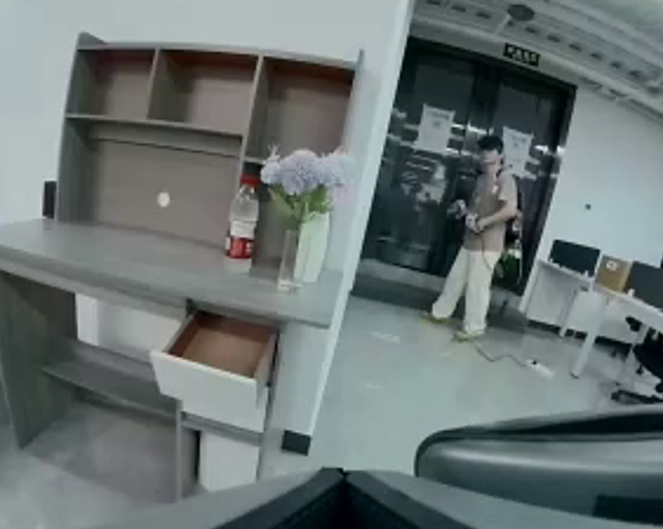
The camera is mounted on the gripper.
- Of pixel [509, 76] and pixel [429, 407], which is a longer way from the camera?
- Pixel [509, 76].
- Of pixel [351, 59] and pixel [541, 295], which is a longer way from the camera?
- Pixel [541, 295].
- Of pixel [422, 48] and pixel [149, 306], which is a longer way from the camera?
- Pixel [422, 48].
- Is pixel [283, 163] nearer than 1ft to the camera or not? Answer yes or no.
- No.
- Let me check the distance from pixel [149, 306] to pixel [351, 59]. Give it in feet.
- ~2.7ft.
- How far is pixel [429, 407] to pixel [541, 295] (feet)?
- ~8.1ft.
